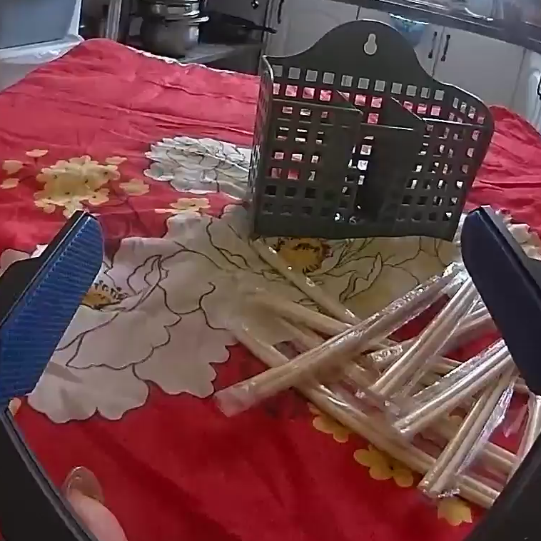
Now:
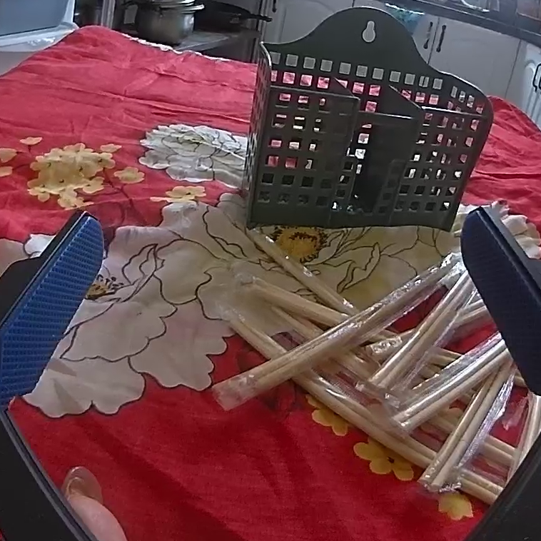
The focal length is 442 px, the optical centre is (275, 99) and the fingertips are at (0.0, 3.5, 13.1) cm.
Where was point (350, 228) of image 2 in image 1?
[353, 238]
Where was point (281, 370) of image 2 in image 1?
[283, 378]
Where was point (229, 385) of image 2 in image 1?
[231, 393]
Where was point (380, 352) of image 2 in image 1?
[381, 360]
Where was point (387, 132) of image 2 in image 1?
[389, 143]
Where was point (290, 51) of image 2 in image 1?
[292, 64]
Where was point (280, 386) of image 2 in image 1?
[282, 393]
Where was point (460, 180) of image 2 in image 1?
[462, 191]
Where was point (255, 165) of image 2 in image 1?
[258, 177]
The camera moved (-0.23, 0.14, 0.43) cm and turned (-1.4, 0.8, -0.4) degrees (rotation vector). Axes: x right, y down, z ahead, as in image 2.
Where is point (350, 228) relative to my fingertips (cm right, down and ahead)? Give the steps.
Match in image 1: (353, 238)
Lens distortion: small
Without the rotation = (353, 238) rotated by (1.4, -0.8, 0.4) degrees = (345, 226)
Parallax in x = 345 - 350 = -5 px, too small to triangulate
Depth by eye ≈ 30.6 cm
Right of the camera ≈ 5.5 cm
Down from the camera ≈ 9.3 cm
From the fingertips = (right, down, depth) - fingertips = (5.5, 9.3, 30.6) - (0.0, 3.5, 13.1) = (5.5, 5.8, 17.5) cm
Would closing now pinch that exact spot? no
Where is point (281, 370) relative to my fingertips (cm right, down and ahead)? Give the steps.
Match in image 1: (283, 378)
Lens distortion: too large to triangulate
Depth by eye ≈ 16.9 cm
Right of the camera ≈ 0.3 cm
Down from the camera ≈ 12.1 cm
From the fingertips = (right, down, depth) - fingertips = (0.3, 12.1, 16.9) - (0.0, 3.5, 13.1) = (0.3, 8.6, 3.8) cm
Would closing now pinch that exact spot? no
